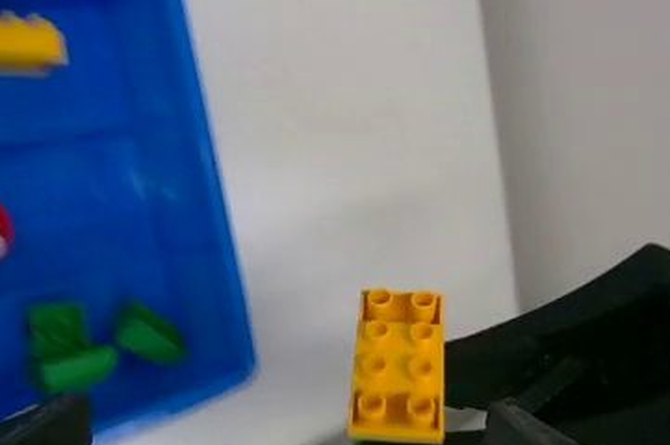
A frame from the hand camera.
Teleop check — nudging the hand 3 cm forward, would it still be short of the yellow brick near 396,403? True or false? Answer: True
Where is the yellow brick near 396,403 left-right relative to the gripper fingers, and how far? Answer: Right: 34 mm
